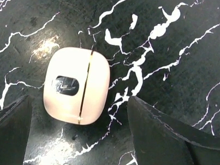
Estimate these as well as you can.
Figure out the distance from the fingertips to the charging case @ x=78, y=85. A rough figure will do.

Approximately 1cm

